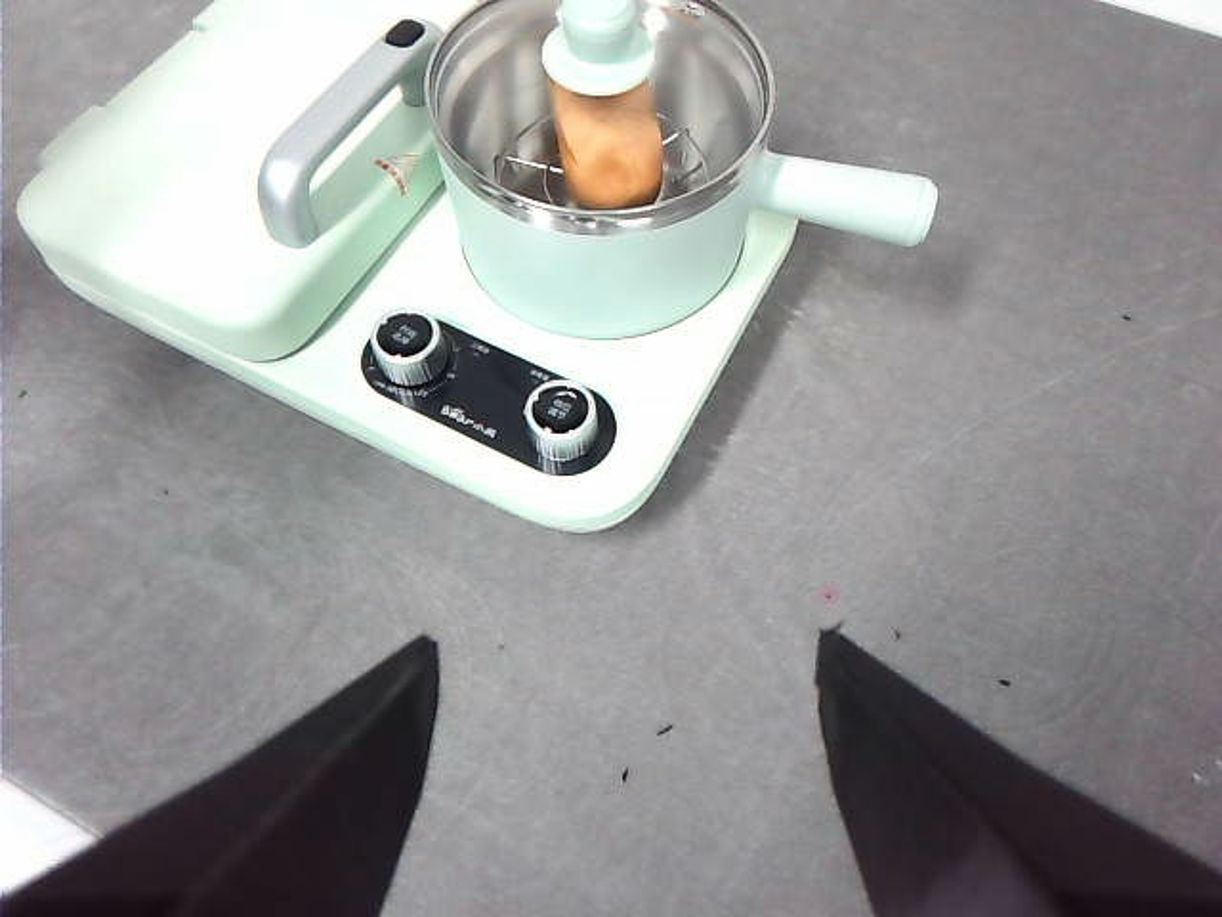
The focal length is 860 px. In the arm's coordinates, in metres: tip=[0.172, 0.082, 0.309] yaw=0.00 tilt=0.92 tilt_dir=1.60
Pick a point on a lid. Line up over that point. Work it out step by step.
Lid: at (142, 211)
Going straight down, the gripper lands at: (648, 874)
Gap right in the picture ≈ -0.244 m
Gap up in the picture ≈ 0.282 m
Picture right, in the arm's axes = (cos(yaw), sin(yaw)) = (cos(0.00), sin(0.00)) = (1.000, 0.000)
Picture up, in the arm's axes = (-sin(yaw), cos(yaw)) = (0.000, 1.000)
Move = gap right × picture right + gap up × picture up = -0.244 × (1.000, 0.000) + 0.282 × (0.000, 1.000) = (-0.244, 0.282) m
Goal = tip + move = (0.172, 0.082) + (-0.244, 0.282) = (-0.072, 0.364) m
Distance to move = √((-0.244)² + 0.282²) = 0.373 m
Lined up to begin with (within 0.02 m)? 0.373 ≥ 0.02, so no
